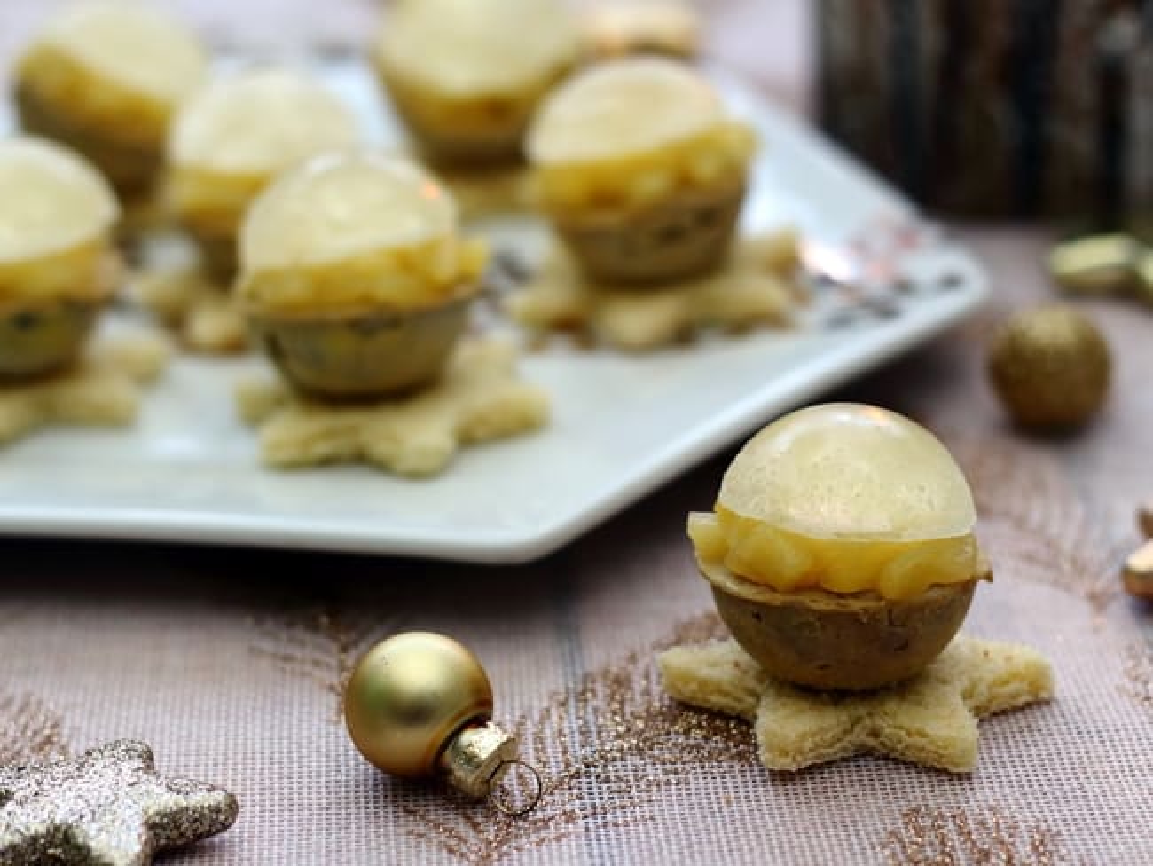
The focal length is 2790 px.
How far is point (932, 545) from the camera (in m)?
0.414
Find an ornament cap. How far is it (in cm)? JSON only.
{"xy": [478, 758], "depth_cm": 41.4}
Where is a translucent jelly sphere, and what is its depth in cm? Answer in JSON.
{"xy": [850, 478], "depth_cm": 41.3}
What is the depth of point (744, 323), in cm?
56.1
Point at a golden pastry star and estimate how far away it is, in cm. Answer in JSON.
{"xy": [864, 717], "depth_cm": 42.7}
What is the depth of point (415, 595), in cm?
48.1
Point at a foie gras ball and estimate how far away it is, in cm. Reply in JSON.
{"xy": [841, 549], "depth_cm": 41.2}
